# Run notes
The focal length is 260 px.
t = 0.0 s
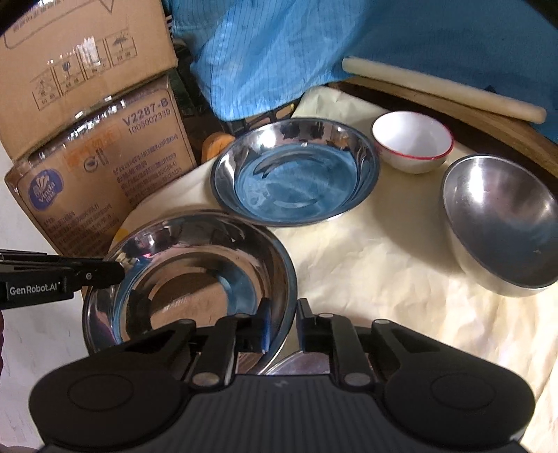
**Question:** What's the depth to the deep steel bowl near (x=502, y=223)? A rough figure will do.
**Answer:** 0.15m

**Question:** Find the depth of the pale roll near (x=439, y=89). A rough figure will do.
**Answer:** 0.19m

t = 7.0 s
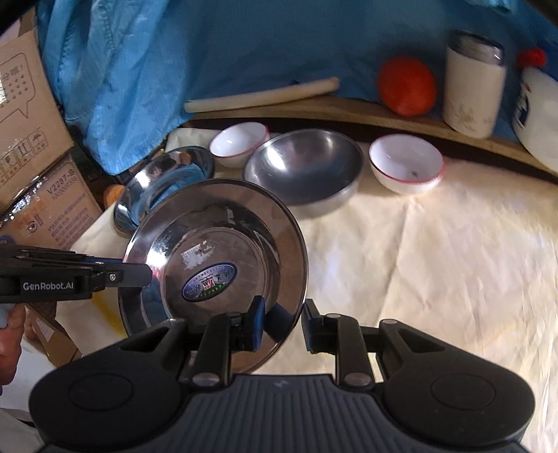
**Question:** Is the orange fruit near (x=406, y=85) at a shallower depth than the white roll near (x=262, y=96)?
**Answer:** yes

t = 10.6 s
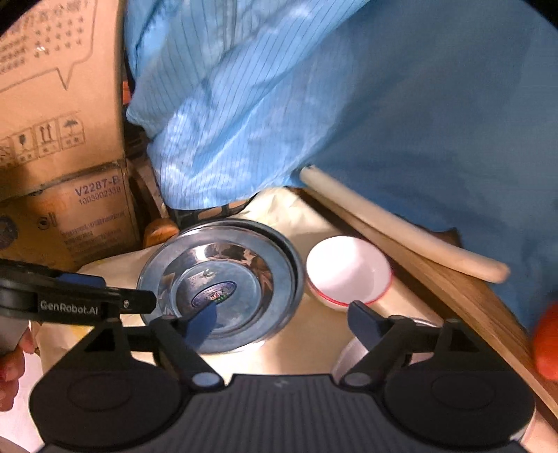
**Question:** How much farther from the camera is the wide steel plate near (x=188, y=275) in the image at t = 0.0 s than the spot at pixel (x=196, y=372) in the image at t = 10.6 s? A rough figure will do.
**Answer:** 0.13m

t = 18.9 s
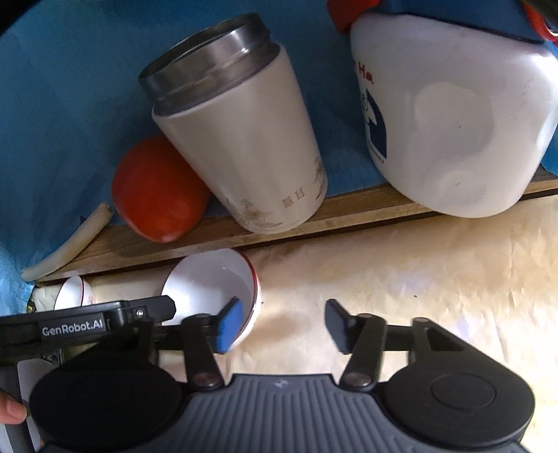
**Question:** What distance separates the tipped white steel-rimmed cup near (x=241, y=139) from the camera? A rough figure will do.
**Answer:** 0.10m

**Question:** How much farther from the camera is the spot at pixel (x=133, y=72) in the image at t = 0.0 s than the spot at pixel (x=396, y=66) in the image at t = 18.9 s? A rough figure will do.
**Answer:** 0.08m

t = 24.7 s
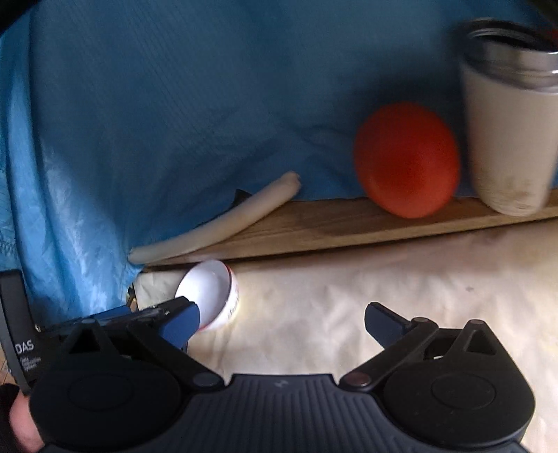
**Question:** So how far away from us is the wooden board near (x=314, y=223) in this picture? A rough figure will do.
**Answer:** 0.20m

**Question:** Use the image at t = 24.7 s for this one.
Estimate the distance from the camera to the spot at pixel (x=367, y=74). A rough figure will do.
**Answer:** 0.12m

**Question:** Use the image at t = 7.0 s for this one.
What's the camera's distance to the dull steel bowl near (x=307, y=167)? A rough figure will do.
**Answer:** 0.28m

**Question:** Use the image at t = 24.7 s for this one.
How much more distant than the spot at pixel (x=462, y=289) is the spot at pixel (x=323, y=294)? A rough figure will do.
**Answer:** 0.06m

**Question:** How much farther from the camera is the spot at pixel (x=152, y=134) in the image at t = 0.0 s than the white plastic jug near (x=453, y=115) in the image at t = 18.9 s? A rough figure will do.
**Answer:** 0.17m

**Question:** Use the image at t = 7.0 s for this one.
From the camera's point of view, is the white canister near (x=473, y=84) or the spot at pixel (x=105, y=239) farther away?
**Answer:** the spot at pixel (x=105, y=239)

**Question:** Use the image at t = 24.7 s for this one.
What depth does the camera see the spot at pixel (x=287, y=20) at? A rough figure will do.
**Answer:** 0.11m

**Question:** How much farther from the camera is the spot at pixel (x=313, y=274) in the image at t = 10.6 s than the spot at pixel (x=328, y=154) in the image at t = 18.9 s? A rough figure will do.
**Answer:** 0.10m

